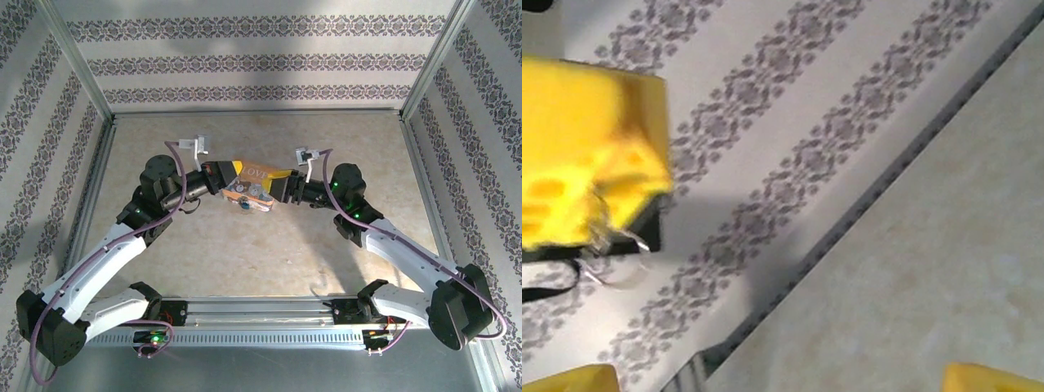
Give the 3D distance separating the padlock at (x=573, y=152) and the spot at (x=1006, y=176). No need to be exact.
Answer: ~53 cm
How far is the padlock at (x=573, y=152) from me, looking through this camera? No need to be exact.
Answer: ~13 cm
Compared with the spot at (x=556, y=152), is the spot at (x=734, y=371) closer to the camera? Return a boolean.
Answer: false
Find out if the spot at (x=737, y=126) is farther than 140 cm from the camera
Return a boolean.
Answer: false
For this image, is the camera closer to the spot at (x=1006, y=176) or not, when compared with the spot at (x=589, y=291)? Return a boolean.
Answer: true
